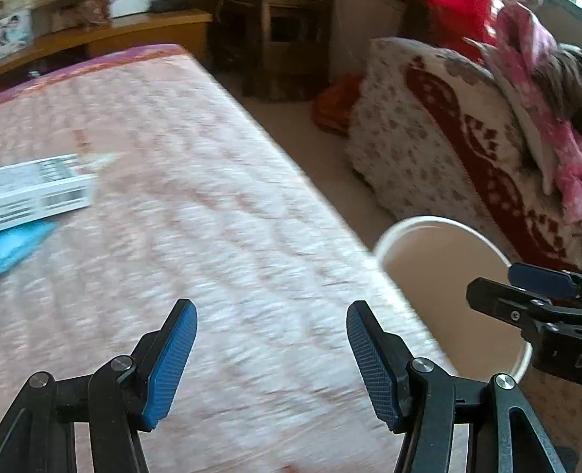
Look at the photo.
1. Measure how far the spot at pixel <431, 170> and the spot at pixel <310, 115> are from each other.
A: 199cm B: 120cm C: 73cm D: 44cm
C
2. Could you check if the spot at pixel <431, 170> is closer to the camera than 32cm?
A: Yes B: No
B
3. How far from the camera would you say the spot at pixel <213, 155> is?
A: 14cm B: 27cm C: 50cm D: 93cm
B
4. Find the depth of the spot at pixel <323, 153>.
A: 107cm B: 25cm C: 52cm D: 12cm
A
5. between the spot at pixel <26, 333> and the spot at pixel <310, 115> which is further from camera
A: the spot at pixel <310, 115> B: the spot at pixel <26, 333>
A
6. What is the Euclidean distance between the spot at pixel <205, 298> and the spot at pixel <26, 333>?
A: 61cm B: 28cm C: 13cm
C
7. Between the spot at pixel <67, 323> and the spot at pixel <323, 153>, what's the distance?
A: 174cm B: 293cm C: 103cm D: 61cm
C
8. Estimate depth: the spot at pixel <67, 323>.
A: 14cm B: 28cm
A
